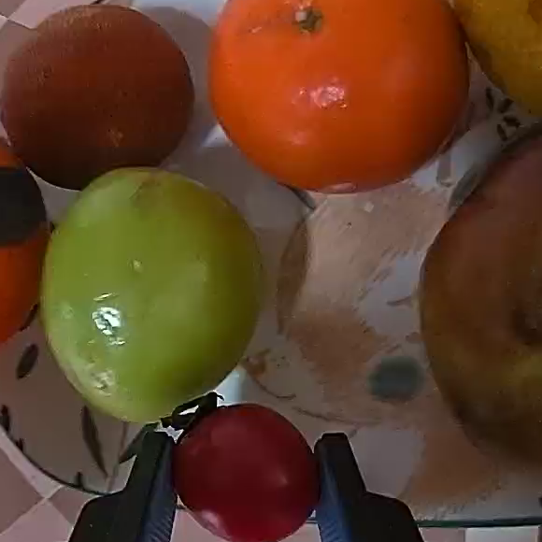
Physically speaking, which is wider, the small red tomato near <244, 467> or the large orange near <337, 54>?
The large orange.
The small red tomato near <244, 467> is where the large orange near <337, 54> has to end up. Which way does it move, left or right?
Left.
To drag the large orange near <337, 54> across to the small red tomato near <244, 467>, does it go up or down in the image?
Down.
